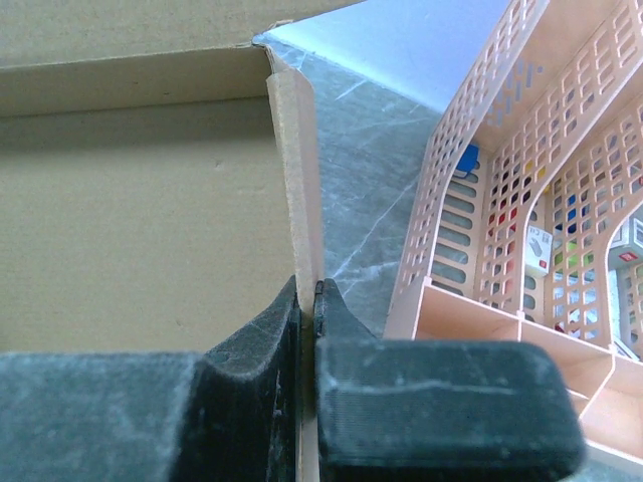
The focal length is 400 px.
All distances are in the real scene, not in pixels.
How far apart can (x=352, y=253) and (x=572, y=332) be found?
22.2 centimetres

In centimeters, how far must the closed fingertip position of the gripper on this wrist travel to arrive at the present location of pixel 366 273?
25.6

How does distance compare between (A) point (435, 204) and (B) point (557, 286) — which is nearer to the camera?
(A) point (435, 204)

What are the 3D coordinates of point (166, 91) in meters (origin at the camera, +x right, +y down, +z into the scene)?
(-0.071, -0.064, 0.170)

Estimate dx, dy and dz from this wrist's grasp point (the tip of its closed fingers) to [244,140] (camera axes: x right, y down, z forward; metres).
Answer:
(-0.034, -0.060, 0.025)

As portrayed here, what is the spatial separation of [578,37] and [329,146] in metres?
0.267

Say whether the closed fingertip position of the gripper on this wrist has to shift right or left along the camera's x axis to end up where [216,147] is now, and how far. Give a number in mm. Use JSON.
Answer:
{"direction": "left", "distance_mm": 47}

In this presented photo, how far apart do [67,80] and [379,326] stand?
0.999 ft

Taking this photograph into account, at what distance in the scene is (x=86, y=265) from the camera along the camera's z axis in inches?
7.47

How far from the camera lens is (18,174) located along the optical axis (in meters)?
0.189

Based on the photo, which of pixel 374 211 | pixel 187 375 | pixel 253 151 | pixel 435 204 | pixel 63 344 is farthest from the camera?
pixel 374 211

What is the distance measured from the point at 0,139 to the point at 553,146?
403 mm

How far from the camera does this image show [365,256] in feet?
1.347

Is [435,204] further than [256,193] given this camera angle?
Yes

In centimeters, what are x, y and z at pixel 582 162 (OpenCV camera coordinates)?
(29.2, -8.8, 45.1)

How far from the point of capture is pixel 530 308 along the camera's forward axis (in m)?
0.418

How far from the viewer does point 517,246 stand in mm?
354

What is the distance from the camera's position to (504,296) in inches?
13.56

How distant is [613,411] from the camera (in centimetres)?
35.8

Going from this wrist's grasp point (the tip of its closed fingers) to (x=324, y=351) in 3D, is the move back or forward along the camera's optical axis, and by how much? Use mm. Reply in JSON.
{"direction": "back", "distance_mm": 115}

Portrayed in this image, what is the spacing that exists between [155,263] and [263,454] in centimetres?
14.6

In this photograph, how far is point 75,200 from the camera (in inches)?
7.32

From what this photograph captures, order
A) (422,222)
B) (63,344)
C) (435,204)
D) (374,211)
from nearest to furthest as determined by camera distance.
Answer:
(63,344), (435,204), (422,222), (374,211)

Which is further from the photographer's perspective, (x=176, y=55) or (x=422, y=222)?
(x=422, y=222)

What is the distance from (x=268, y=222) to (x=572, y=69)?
0.355 meters

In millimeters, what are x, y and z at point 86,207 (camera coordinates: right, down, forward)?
(-115, -15, 186)

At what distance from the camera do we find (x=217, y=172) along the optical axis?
17.7cm
